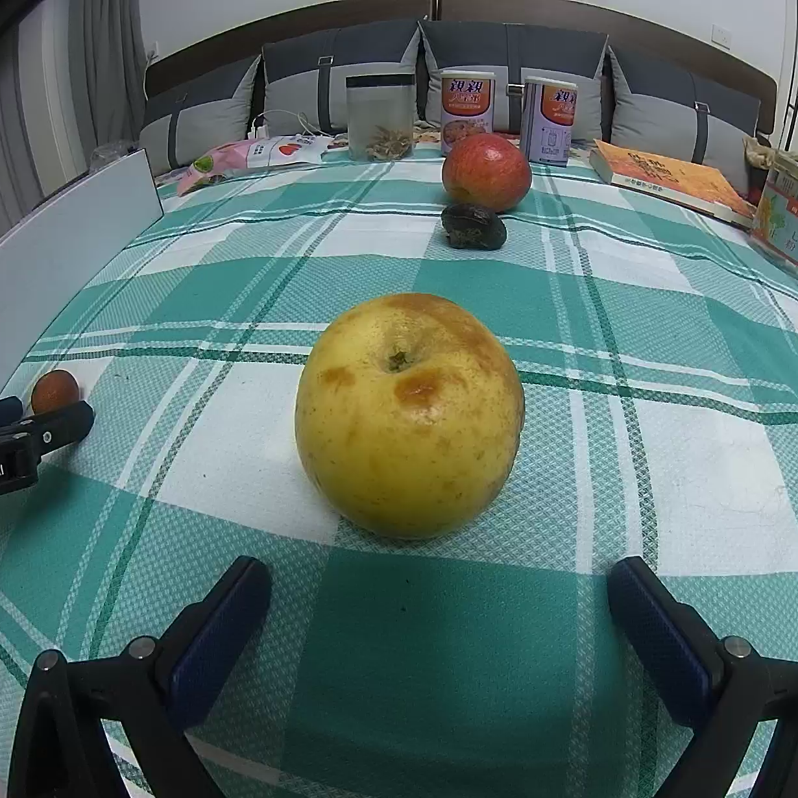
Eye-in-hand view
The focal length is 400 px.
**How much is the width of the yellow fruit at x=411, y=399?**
Approximately 5.7 cm

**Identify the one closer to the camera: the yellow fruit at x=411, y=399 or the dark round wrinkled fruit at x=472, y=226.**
The yellow fruit

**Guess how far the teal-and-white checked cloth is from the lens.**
Approximately 9.0 cm

